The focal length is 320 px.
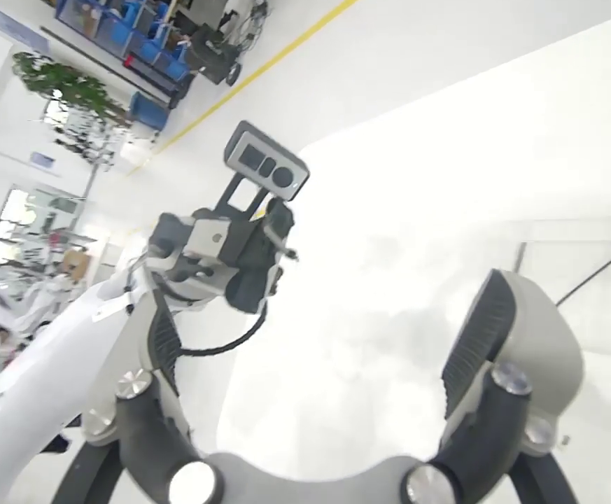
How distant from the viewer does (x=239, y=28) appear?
3.638 meters

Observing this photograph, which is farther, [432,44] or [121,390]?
[432,44]

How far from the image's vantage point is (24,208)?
17.515 ft

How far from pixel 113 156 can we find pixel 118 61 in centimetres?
166.8

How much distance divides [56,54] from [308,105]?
167.58 inches

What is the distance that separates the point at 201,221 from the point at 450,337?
0.266 meters

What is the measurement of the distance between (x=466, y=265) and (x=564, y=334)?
10.69 inches

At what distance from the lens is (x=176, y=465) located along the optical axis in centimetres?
6.4

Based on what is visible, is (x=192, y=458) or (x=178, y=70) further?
(x=178, y=70)

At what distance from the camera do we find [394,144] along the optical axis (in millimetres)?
467

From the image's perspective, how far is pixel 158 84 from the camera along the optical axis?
15.170ft

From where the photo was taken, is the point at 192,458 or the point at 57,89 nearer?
the point at 192,458

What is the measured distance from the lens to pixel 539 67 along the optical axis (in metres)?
0.345

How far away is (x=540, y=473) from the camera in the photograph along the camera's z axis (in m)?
0.064

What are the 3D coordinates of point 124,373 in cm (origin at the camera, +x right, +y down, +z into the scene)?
(-4.8, 3.3, 8.3)

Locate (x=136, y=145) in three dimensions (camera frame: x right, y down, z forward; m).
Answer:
(-2.790, -1.745, 5.365)

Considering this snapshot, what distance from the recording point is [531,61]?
0.355 metres

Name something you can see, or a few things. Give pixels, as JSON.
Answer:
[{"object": "zip tie", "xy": [601, 269]}]
